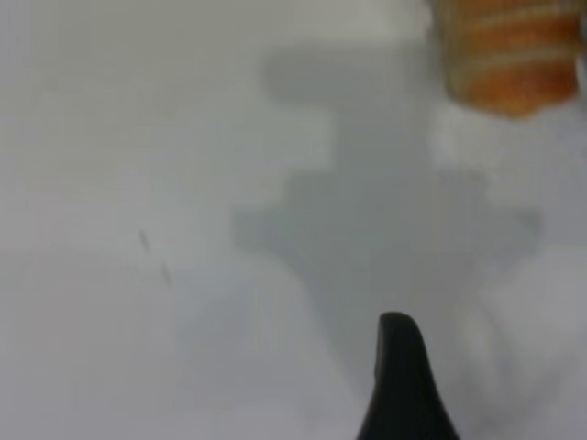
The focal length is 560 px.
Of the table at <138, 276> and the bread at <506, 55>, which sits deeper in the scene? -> table
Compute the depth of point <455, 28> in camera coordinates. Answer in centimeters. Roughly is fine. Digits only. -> 24
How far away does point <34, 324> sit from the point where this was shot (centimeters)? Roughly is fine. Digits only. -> 34
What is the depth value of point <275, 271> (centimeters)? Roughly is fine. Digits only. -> 31
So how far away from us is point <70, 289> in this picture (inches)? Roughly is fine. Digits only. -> 13
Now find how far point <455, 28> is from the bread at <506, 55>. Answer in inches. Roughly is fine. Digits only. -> 1
